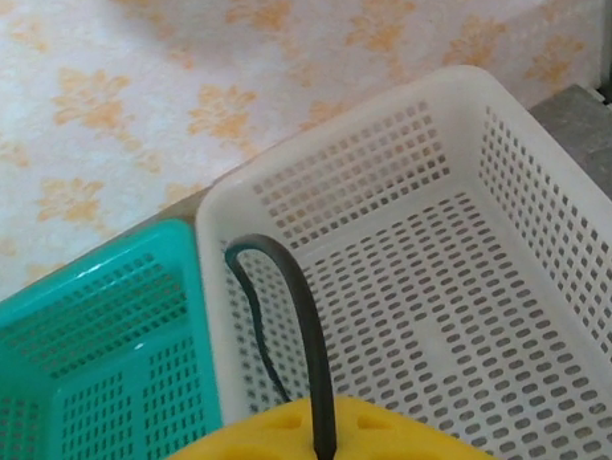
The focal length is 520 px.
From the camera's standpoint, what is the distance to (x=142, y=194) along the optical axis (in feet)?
1.460

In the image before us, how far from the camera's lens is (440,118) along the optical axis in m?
0.434

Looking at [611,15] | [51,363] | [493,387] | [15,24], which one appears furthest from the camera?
[51,363]

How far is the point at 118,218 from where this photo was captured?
0.455 meters

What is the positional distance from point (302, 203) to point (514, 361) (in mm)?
218

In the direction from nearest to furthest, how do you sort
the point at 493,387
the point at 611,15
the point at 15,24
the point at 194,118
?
the point at 15,24, the point at 493,387, the point at 194,118, the point at 611,15

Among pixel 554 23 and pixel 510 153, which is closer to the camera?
pixel 510 153

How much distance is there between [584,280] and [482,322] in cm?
8.4

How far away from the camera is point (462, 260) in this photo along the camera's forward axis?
42.5 cm

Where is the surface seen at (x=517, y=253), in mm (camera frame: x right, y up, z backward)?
(170, -19, -406)

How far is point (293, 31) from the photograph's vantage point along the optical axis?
38.2 cm

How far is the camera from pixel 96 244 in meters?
0.467

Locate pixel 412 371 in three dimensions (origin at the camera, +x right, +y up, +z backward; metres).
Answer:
(0.081, -0.108, -0.390)

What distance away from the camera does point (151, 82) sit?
1.246ft

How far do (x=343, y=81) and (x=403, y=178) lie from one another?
0.103m

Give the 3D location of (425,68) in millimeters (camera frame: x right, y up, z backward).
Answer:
(103, 138, -437)

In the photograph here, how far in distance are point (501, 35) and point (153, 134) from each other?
0.303 metres

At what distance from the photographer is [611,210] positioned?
0.294 m

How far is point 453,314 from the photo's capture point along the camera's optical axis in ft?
1.317

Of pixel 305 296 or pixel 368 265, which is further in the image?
pixel 368 265

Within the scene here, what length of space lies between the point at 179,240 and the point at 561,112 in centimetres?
37.5

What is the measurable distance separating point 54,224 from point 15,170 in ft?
0.199

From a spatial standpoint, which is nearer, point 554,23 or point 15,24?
point 15,24
